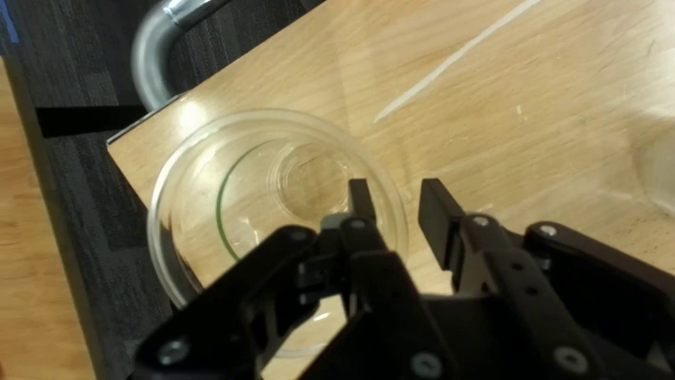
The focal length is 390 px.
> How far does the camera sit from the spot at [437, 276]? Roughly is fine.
Estimated at 254 mm.
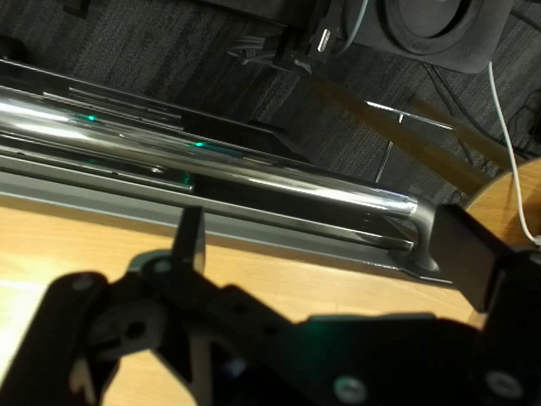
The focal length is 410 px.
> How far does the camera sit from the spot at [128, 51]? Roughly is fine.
Estimated at 1050 mm.
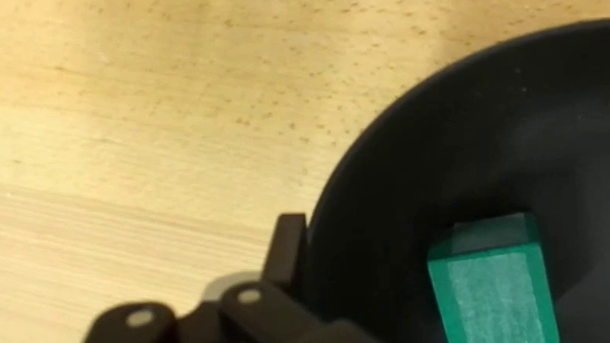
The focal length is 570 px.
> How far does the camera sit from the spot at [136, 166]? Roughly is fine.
Estimated at 274 mm.
